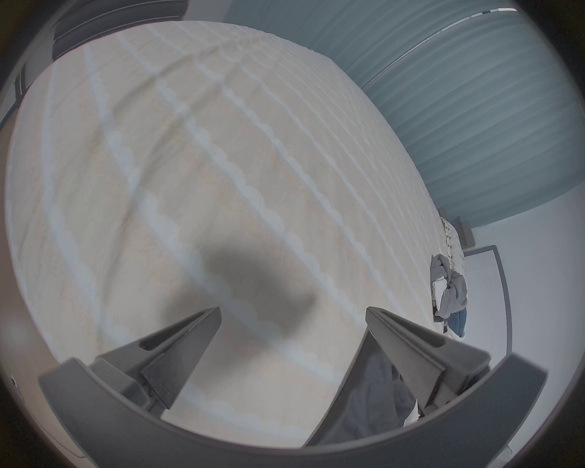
Please tell me the depth of pixel (x=310, y=147) as seen from the camera.
Answer: 21.3 centimetres
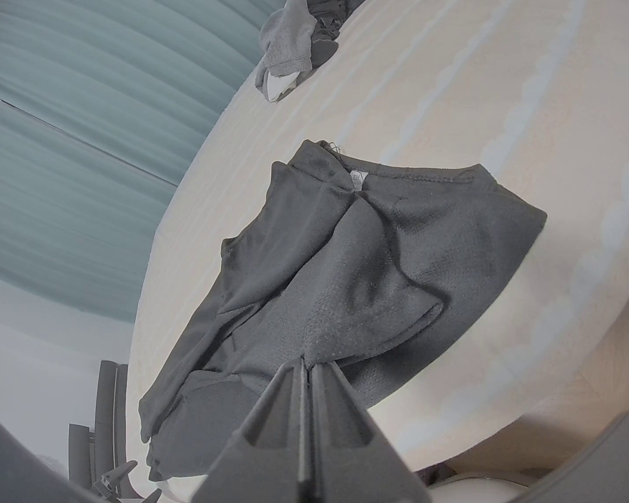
Please tell me the depth of pixel (x=475, y=264) as seen from the camera.
Answer: 9.1 centimetres
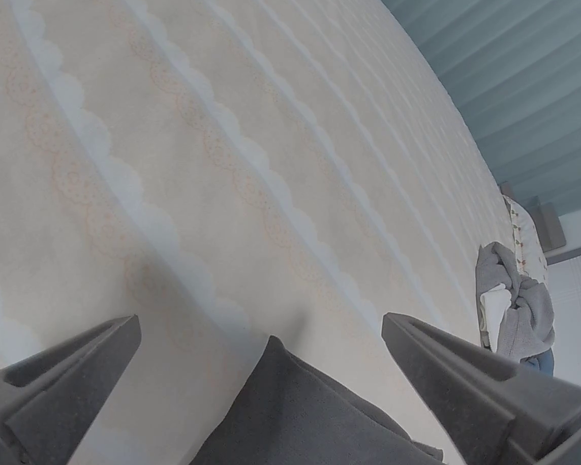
Please tell me the depth of pixel (x=103, y=355) as seen from the camera.
Answer: 6.5 centimetres
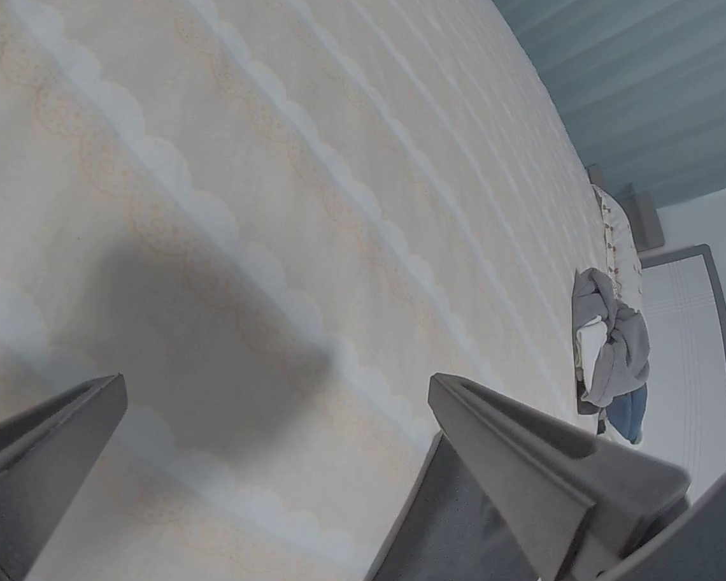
Please tell me the depth of pixel (x=101, y=352) as seen from the camera.
Answer: 8.5 centimetres
